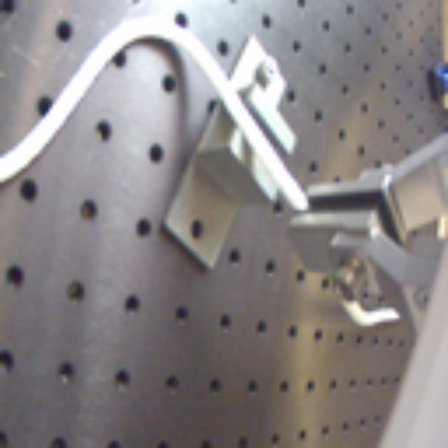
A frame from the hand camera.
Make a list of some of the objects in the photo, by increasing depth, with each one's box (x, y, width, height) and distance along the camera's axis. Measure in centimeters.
1. white cable: [0, 18, 308, 192]; 12.1 cm
2. metal bracket: [164, 38, 134, 228]; 15.9 cm

